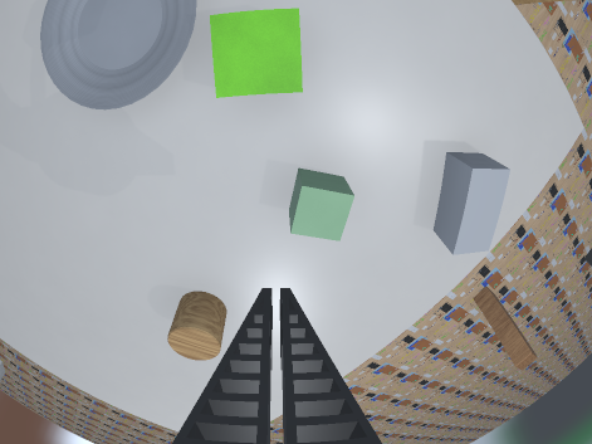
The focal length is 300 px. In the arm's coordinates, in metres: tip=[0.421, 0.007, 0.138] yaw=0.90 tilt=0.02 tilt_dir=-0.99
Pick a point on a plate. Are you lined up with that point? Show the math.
Plate: pixel (118, 22)
Spot straight below the gripper: (276, 190)
Gap right in the picture ~ -0.127 m
Gap up in the picture ~ 0.154 m
Picture right, in the arm's axes = (cos(yaw), sin(yaw)) = (cos(0.90), sin(0.90)) = (0.622, 0.783)
Picture up, in the arm's axes = (-sin(yaw), cos(yaw)) = (-0.783, 0.622)
Move = gap right * picture right + gap up * picture up = -0.127 * (0.622, 0.783) + 0.154 * (-0.783, 0.622) = (-0.200, -0.004) m
Goal = tip + move = (0.421, 0.007) + (-0.200, -0.004) = (0.221, 0.003) m
Length of the move = sqrt((-0.200)**2 + (-0.004)**2) = 0.200 m
Lined up (within 0.02 m)? 0.200 >= 0.02, so no
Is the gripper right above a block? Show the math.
Block: pixel (319, 205)
Spot straight below the gripper: (276, 190)
Gap right in the picture ~ 0.033 m
Gap up in the picture ~ 0.004 m
Picture right, in the arm's axes = (cos(yaw), sin(yaw)) = (cos(0.90), sin(0.90)) = (0.622, 0.783)
Picture up, in the arm's axes = (-sin(yaw), cos(yaw)) = (-0.783, 0.622)
Move = gap right * picture right + gap up * picture up = 0.033 * (0.622, 0.783) + 0.004 * (-0.783, 0.622) = (0.017, 0.028) m
Goal = tip + move = (0.421, 0.007) + (0.017, 0.028) = (0.438, 0.035) m
Length of the move = sqrt(0.017**2 + 0.028**2) = 0.033 m
Lined up (within 0.02 m)? 0.033 >= 0.02, so no
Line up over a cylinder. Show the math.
Cylinder: pixel (197, 326)
Spot straight below the gripper: (276, 190)
Gap right in the picture ~ -0.076 m
Gap up in the picture ~ -0.119 m
Picture right, in the arm's axes = (cos(yaw), sin(yaw)) = (cos(0.90), sin(0.90)) = (0.622, 0.783)
Picture up, in the arm's axes = (-sin(yaw), cos(yaw)) = (-0.783, 0.622)
Move = gap right * picture right + gap up * picture up = -0.076 * (0.622, 0.783) + (-0.119) * (-0.783, 0.622) = (0.046, -0.134) m
Goal = tip + move = (0.421, 0.007) + (0.046, -0.134) = (0.467, -0.127) m
Length of the move = sqrt(0.046**2 + (-0.134)**2) = 0.142 m
Lined up before the move (within 0.02 m)? 0.142 >= 0.02, so no
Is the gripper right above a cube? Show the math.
Cube: pixel (257, 52)
Spot straight below the gripper: (276, 190)
Gap right in the picture ~ -0.011 m
Gap up in the picture ~ 0.112 m
Picture right, in the arm's axes = (cos(yaw), sin(yaw)) = (cos(0.90), sin(0.90)) = (0.622, 0.783)
Picture up, in the arm's axes = (-sin(yaw), cos(yaw)) = (-0.783, 0.622)
Move = gap right * picture right + gap up * picture up = -0.011 * (0.622, 0.783) + 0.112 * (-0.783, 0.622) = (-0.095, 0.061) m
Goal = tip + move = (0.421, 0.007) + (-0.095, 0.061) = (0.326, 0.068) m
Length of the move = sqrt((-0.095)**2 + 0.061**2) = 0.113 m
Lined up (within 0.02 m)? 0.113 >= 0.02, so no
